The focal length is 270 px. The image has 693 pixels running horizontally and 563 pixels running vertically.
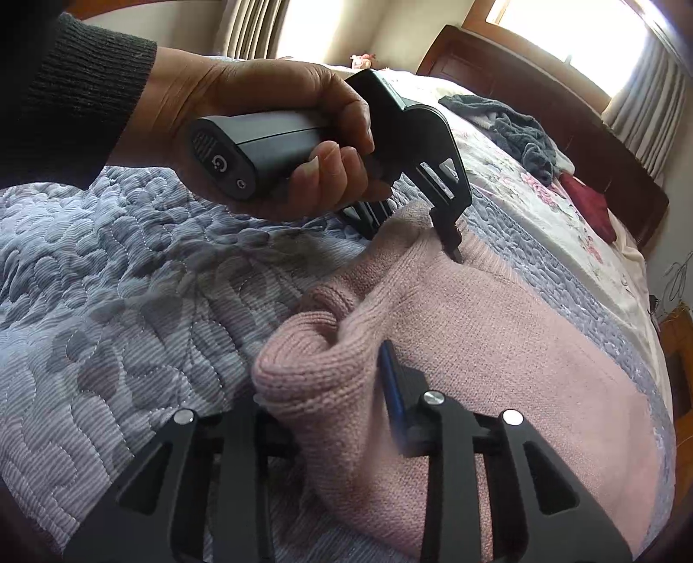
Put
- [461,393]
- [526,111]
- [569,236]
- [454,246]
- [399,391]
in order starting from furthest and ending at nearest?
[526,111] > [569,236] > [454,246] > [461,393] > [399,391]

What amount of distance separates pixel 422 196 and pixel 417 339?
17.6 cm

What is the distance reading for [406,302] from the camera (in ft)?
0.426

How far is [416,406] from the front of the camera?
0.078 meters

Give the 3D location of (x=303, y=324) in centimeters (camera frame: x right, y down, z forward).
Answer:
(-1.8, 1.6, 10.5)

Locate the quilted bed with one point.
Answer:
(108, 303)

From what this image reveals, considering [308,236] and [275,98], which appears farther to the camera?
[308,236]

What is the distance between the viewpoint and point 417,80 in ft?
3.134

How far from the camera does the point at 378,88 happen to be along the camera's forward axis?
108 mm

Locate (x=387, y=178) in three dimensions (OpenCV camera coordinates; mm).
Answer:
(22, -59, 140)

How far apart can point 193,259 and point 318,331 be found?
0.281 feet

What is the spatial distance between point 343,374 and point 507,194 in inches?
18.33

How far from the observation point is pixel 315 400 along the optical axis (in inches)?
2.91

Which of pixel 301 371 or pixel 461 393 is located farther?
pixel 461 393

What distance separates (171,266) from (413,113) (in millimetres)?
152

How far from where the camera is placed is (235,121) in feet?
0.201

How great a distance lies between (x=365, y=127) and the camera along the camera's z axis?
0.343ft

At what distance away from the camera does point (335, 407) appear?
0.076 meters
